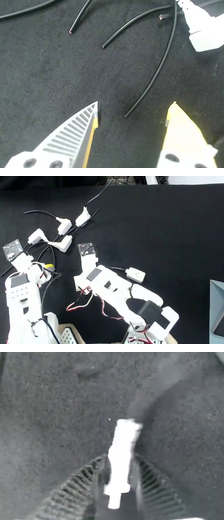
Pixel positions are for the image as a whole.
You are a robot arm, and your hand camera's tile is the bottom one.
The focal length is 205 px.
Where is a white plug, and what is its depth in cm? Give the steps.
Position in the image: (123, 440)
Opposite edges: (111, 509), (129, 418)
Apparent span = √((129 − 111)² + (509 − 418)²) = 93 px
Real span ≈ 5.3 cm
Distance = focal length × real span / apparent span = 205 × 5.3 / 93 = 11.7 cm
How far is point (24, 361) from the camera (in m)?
0.126
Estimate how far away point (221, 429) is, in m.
0.113
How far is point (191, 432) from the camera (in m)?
0.117
